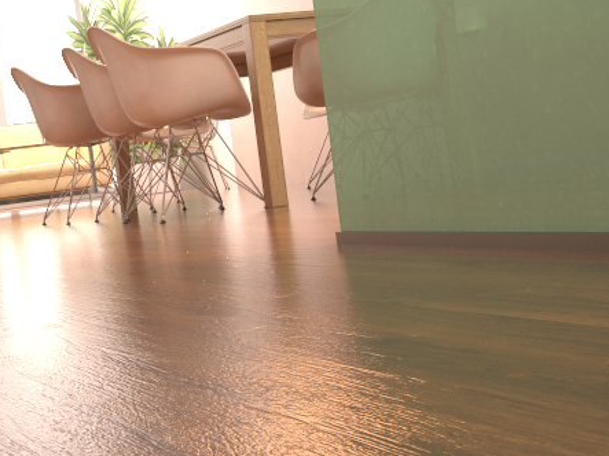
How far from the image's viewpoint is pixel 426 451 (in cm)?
83

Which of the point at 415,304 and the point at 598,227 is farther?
the point at 598,227

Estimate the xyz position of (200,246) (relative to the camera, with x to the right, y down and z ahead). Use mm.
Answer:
(-280, 50, 3226)

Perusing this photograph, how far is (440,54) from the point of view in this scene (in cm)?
228

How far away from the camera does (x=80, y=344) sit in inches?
62.1

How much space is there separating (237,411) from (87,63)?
4866 millimetres

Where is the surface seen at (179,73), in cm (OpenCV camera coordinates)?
(-52, -64, 504)

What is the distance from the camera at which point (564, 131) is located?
200 cm

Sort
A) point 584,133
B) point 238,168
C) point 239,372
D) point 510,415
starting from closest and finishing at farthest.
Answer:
1. point 510,415
2. point 239,372
3. point 584,133
4. point 238,168

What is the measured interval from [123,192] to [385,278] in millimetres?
5117

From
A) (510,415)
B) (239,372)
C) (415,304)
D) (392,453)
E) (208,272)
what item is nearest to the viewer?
(392,453)

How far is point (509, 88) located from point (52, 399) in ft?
3.83

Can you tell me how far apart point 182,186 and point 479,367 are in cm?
1186

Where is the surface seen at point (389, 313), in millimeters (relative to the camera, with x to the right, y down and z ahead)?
(105, 107, 1515)

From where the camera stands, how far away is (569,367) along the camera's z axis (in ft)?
3.47

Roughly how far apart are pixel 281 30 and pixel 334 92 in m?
2.55

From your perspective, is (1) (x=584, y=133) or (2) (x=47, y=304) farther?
(2) (x=47, y=304)

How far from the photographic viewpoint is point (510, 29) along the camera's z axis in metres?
2.08

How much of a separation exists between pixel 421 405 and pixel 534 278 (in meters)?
0.76

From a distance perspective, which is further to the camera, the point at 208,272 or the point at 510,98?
the point at 208,272

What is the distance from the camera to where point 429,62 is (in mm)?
2317

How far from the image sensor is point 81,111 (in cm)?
629

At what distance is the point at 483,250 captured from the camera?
2.17m
